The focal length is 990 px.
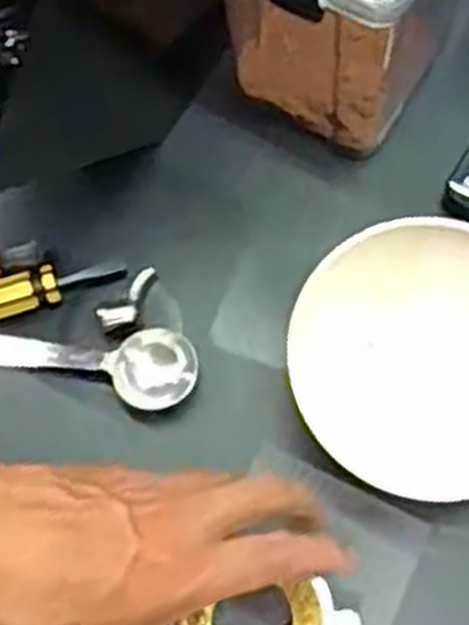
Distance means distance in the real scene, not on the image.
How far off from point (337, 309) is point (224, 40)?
190mm

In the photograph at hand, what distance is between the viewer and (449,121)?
1.937ft

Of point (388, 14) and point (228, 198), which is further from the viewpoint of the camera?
point (228, 198)

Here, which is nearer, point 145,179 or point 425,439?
point 425,439

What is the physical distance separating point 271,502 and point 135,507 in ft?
0.216

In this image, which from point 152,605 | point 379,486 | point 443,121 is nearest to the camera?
point 152,605

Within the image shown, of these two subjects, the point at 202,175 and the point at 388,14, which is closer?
the point at 388,14

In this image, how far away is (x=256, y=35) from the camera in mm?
572

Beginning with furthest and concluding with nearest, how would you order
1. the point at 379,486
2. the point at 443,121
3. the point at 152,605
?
1. the point at 443,121
2. the point at 379,486
3. the point at 152,605

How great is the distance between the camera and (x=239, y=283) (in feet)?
1.926

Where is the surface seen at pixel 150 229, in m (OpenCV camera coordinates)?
(-0.050, -0.050, 0.593)

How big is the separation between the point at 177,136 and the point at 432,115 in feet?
0.516

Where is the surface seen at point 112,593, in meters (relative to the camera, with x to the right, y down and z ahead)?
(-0.049, 0.113, 0.422)

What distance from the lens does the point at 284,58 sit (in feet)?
1.908

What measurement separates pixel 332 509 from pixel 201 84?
0.260m

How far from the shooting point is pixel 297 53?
57.9cm

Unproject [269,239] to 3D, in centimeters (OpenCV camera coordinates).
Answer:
(2.1, -4.4, 59.2)

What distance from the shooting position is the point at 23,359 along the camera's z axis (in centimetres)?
56.6

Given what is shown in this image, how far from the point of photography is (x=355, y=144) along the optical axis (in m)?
0.584

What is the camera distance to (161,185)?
0.597 m

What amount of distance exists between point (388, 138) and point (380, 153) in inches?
0.44

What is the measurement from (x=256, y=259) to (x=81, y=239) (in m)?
0.104

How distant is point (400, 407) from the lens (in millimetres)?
494
